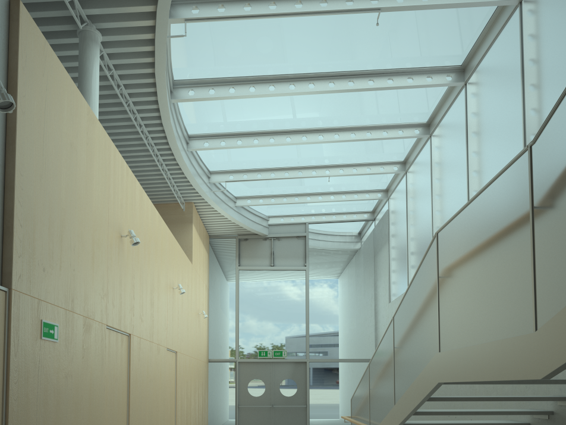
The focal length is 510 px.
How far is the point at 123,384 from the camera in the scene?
5823mm

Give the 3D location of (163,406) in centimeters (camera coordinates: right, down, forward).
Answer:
(-196, 308, 775)

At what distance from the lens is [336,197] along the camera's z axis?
527 inches

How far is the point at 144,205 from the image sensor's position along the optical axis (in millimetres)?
7363

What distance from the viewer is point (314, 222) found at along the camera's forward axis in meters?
14.9

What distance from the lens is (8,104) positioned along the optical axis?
341 cm

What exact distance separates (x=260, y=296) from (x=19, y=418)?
11.0 meters

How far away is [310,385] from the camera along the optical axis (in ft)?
44.0

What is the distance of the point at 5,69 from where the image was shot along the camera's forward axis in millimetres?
3942

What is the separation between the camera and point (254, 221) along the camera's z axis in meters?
14.2

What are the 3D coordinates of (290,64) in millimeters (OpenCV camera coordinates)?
(108, -2025, 8158)

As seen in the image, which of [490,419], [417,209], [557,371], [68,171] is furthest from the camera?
[417,209]

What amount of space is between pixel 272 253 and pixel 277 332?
88.5 inches

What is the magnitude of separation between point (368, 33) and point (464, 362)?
5358mm

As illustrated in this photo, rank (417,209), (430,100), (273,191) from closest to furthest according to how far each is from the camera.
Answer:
(430,100)
(417,209)
(273,191)

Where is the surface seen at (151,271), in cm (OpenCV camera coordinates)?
(-194, 85, 756)

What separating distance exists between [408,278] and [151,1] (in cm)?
725

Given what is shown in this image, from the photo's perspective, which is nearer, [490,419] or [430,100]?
[490,419]

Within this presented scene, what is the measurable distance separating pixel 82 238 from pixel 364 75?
5288 mm

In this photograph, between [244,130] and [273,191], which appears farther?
[273,191]

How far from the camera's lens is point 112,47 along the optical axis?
6.68 meters

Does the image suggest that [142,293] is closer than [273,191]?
Yes

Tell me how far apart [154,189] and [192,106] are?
8.59ft
